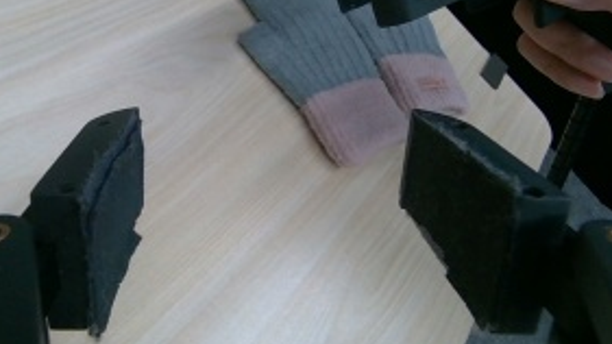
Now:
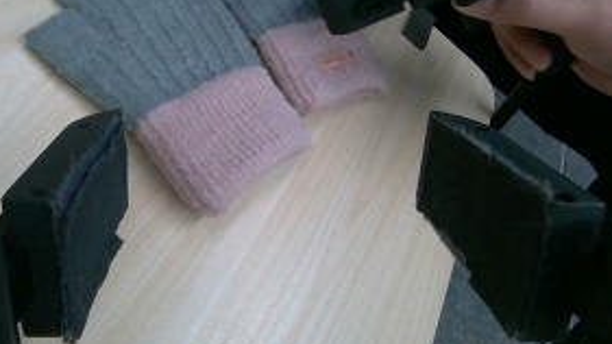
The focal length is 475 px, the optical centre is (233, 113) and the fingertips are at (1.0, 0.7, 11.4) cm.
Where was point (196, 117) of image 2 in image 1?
[341, 103]
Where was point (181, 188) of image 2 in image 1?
[331, 146]
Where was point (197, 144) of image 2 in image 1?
[343, 120]
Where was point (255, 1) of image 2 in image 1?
[378, 34]
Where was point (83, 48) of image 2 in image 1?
[272, 49]
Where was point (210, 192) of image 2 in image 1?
[350, 151]
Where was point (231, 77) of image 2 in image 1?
[362, 82]
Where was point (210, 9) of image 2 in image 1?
[348, 36]
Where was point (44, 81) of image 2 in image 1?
[246, 66]
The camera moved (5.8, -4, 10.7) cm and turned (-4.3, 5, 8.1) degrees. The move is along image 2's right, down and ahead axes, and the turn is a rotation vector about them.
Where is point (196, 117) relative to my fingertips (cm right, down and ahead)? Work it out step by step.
In image 1: (341, 103)
Lens distortion: small
Corrected for the turn = (341, 103) rotated by (4.3, -5, -8.1) degrees = (294, 56)
Disparity in x = 294 - 196 = 98 px
Pixels from centre = 294 - 233 = 61 px
Depth = (focal length * move right - pixels from centre * move ahead) / disparity = (475 * 5.8 - 61 * 10.7) / 98 = (2755 - 652.7) / 98 = 2102.3 / 98 = 21.5 cm
Right of the camera = (x - centre x) * depth / focal length = (196 - 233) * 21.5 / 475 = -1.7 cm
Down from the camera = (y - centre y) * depth / focal length = (117 - 113) * 21.5 / 475 = 0.2 cm
From the fingertips = (right, down, depth) - fingertips = (-1.7, 0.2, 21.5) - (1.0, 0.7, 11.4) = (-2.7, -0.5, 10.1) cm
Between the fingers? no
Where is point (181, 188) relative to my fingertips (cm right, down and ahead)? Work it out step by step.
In image 1: (331, 146)
Lens distortion: small
Corrected for the turn = (331, 146) rotated by (4.3, -5, -8.1) degrees = (290, 99)
Disparity in x = 290 - 181 = 109 px
Pixels from centre = 290 - 233 = 57 px
Depth = (focal length * move right - pixels from centre * move ahead) / disparity = (475 * 5.8 - 57 * 10.7) / 109 = (2755 - 609.9) / 109 = 2145.1 / 109 = 19.7 cm
Right of the camera = (x - centre x) * depth / focal length = (181 - 233) * 19.7 / 475 = -2.2 cm
Down from the camera = (y - centre y) * depth / focal length = (188 - 113) * 19.7 / 475 = 3.1 cm
From the fingertips = (right, down, depth) - fingertips = (-2.2, 3.1, 19.7) - (1.0, 0.7, 11.4) = (-3.2, 2.4, 8.3) cm
Between the fingers? no
